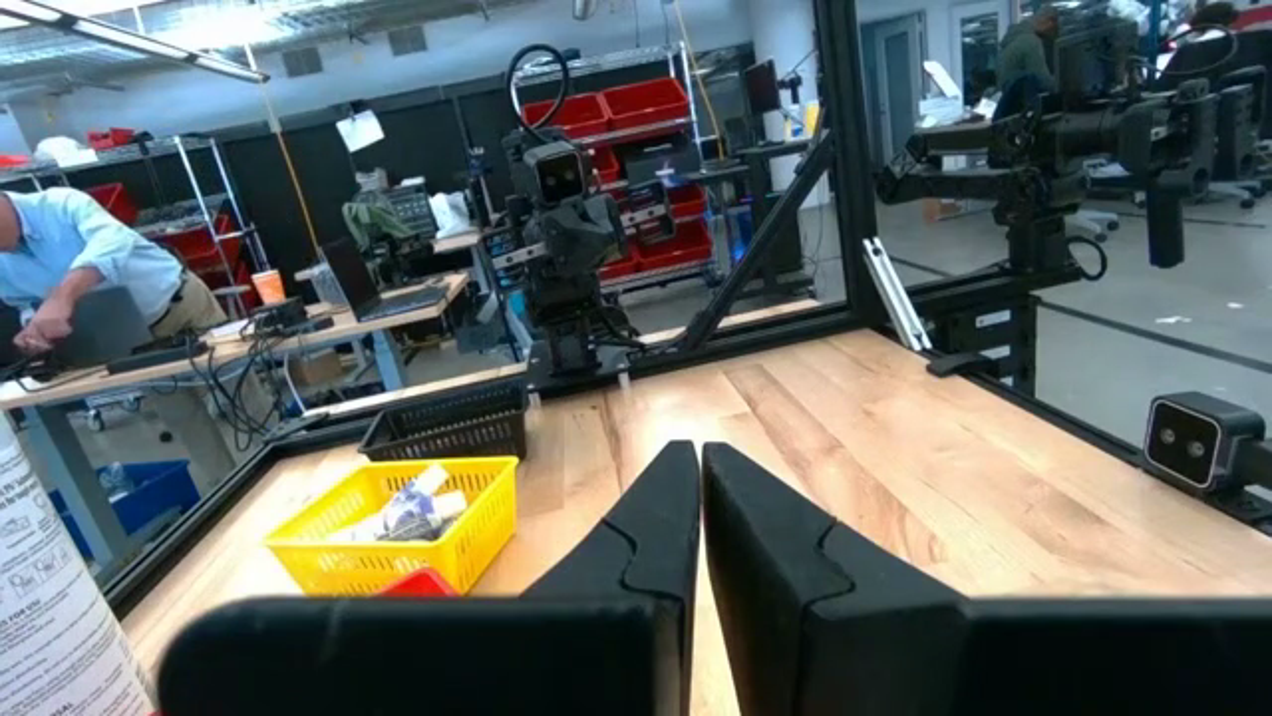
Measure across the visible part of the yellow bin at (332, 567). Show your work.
Real span ≈ 16.6 cm
Edge pixels: (276, 529), (515, 524)
Apparent span = √((515 - 276)² + (529 - 524)²) = 239 px
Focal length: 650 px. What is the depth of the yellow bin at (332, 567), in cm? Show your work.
Depth = focal length · real span / apparent span = 650 · 16.6 / 239 = 45.1 cm
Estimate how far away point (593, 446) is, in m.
0.610
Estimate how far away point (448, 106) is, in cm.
403.0
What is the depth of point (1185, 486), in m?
0.381
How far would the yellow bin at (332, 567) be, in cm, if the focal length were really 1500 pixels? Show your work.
Depth = focal length · real span / apparent span = 1500 · 16.6 / 239 = 104.2 cm
